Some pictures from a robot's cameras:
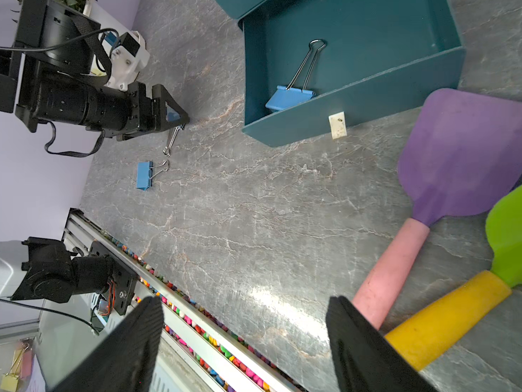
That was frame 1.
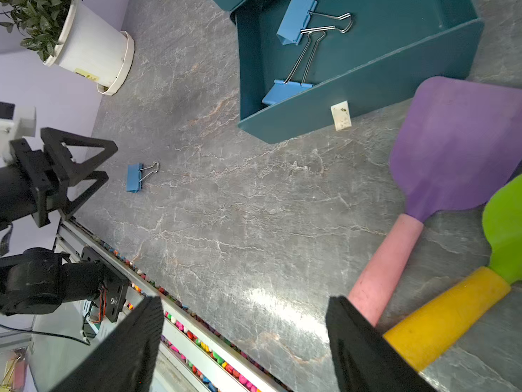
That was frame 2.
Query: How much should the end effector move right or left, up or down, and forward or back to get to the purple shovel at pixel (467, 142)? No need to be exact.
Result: 16 cm to the right, 3 cm up and 10 cm forward
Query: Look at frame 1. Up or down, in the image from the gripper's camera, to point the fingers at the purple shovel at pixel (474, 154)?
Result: Up
